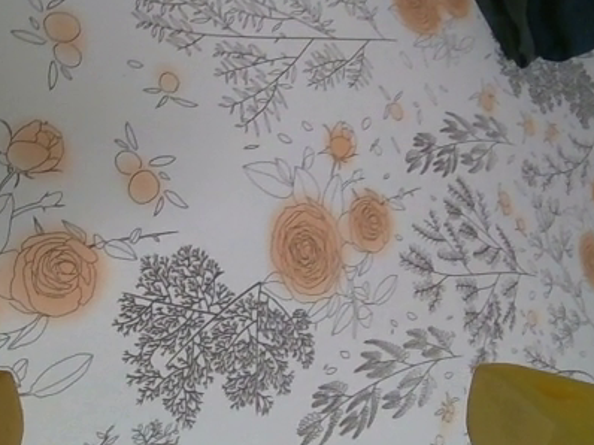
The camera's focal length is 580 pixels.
For a straight-on approach to the floral table cover at (144,118), shift the end effector 1.4 in left and 0.0 in up.
Measured along the approach axis, the fingertips are short of the floral table cover at (144,118) by 5.1 in.
